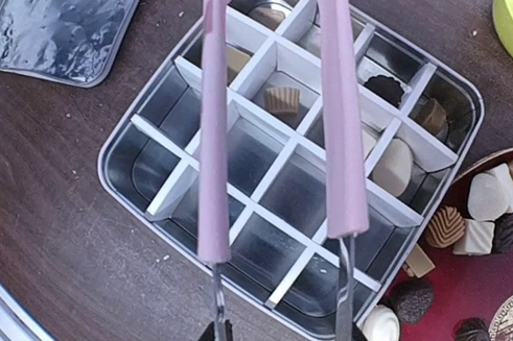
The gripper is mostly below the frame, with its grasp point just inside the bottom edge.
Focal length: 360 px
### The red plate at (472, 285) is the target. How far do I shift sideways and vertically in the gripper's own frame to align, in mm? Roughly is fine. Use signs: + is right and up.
(145, -99)

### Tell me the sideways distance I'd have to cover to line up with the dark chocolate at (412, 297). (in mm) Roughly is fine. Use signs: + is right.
88

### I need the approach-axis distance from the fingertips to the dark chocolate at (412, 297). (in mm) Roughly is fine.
90

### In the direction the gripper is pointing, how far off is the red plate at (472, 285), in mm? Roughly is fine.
102

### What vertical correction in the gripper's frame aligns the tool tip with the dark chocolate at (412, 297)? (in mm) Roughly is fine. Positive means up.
-90

